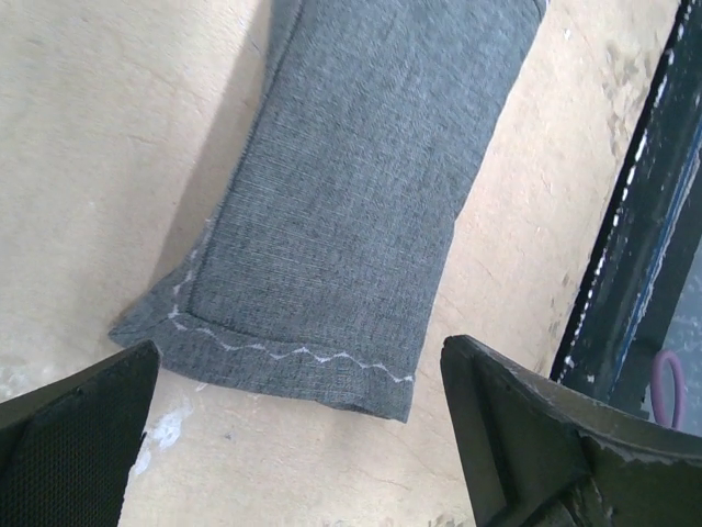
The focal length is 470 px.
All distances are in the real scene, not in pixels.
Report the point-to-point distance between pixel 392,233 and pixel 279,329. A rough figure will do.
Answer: 3 inches
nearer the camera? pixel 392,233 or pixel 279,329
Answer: pixel 279,329
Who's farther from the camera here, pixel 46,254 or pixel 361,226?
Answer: pixel 361,226
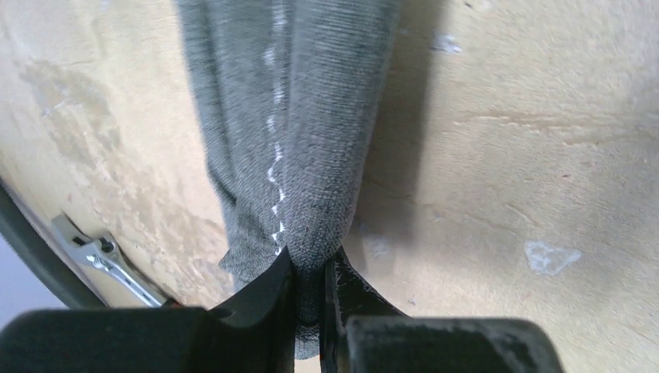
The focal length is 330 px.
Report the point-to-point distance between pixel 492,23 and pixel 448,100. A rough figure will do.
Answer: 1 inch
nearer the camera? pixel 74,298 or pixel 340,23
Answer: pixel 340,23
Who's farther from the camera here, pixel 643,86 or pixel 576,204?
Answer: pixel 576,204
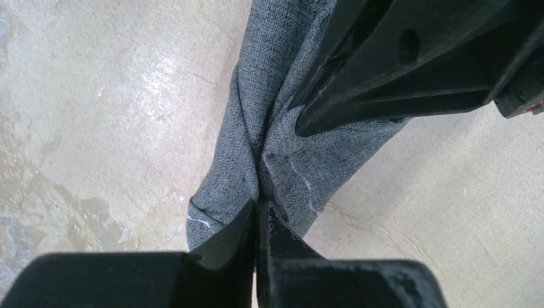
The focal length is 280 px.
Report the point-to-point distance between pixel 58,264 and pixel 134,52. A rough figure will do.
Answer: 6 inches
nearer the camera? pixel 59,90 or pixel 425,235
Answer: pixel 59,90
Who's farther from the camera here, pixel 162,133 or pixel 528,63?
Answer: pixel 162,133
